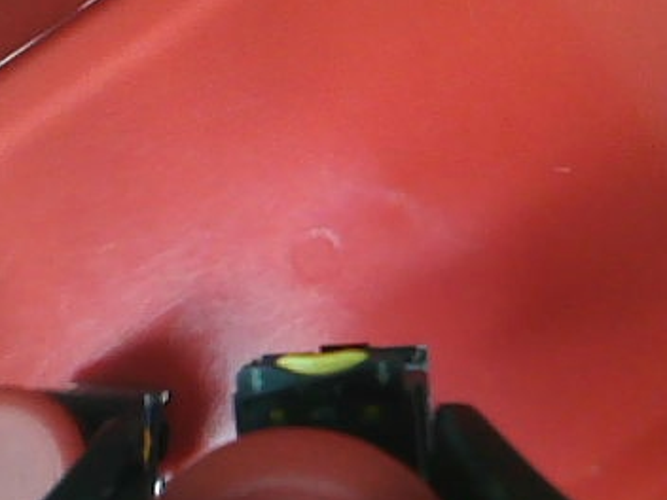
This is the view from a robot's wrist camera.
Input: Guess how far pixel x=304, y=108 is from the lens. [centimetres]
Output: 27.6
Input: Compare the depth of pixel x=597, y=213 and pixel x=410, y=413. Which is farther?
Output: pixel x=597, y=213
Input: Hey, which is nearer the camera, pixel x=294, y=389 or pixel x=163, y=188?
Output: pixel x=294, y=389
Input: Not the pixel distance, the real one: how far is pixel x=597, y=213 from pixel x=108, y=42? [centimetres]
Output: 15.3
